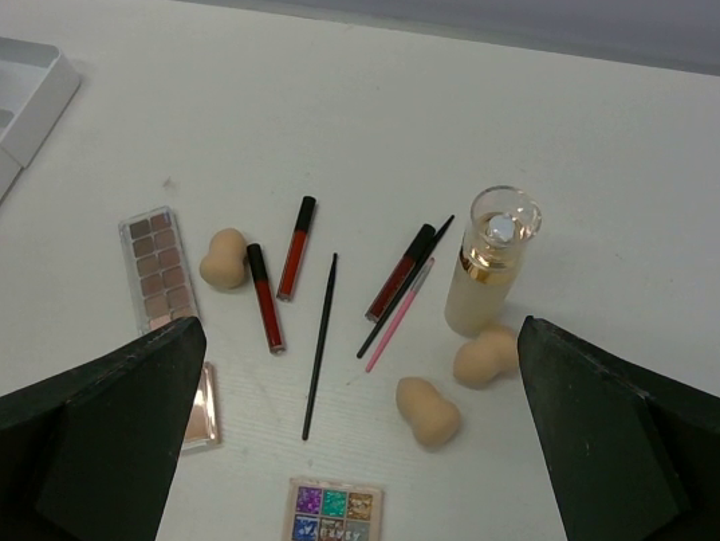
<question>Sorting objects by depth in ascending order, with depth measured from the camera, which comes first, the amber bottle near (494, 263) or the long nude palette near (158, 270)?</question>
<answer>the amber bottle</answer>
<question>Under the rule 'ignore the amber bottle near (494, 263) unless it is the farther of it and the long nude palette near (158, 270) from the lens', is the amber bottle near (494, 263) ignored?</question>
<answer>yes</answer>
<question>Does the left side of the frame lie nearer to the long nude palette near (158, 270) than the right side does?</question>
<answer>yes</answer>
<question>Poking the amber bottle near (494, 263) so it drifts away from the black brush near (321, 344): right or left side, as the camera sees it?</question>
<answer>left</answer>
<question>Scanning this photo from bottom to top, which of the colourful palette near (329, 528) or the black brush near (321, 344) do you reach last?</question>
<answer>the black brush</answer>
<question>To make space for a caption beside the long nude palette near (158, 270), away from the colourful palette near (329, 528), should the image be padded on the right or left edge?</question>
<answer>left</answer>
